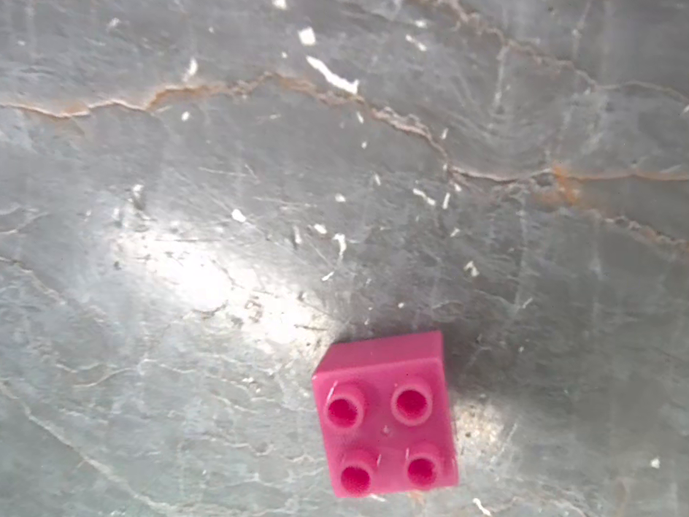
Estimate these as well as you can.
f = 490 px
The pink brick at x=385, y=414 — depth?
Roughly 11.5 cm.
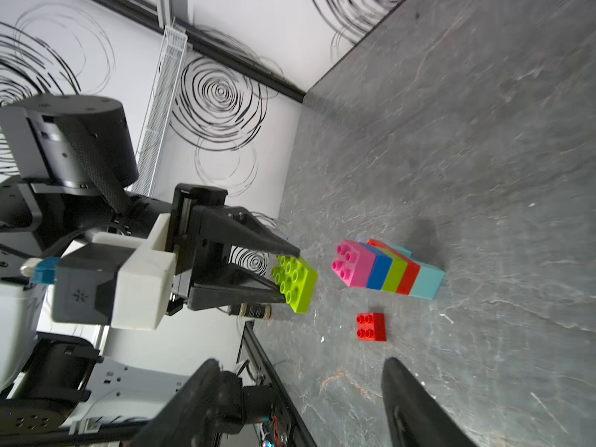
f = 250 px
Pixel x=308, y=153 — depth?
Roughly 66.7 cm.
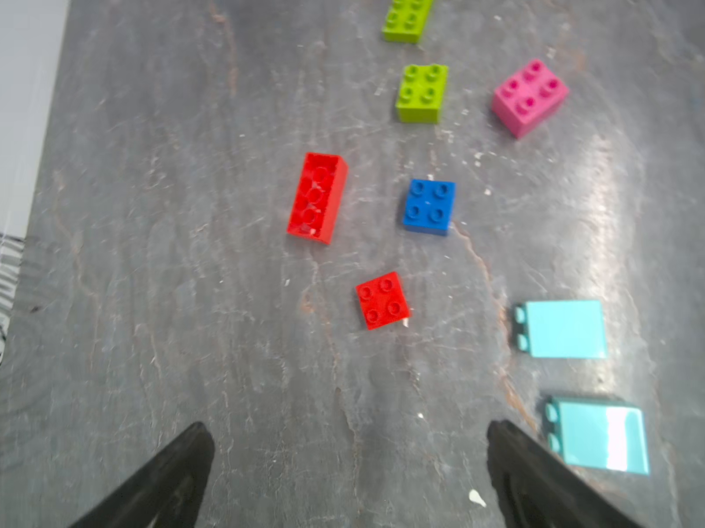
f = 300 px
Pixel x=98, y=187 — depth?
Roughly 35.7 cm.
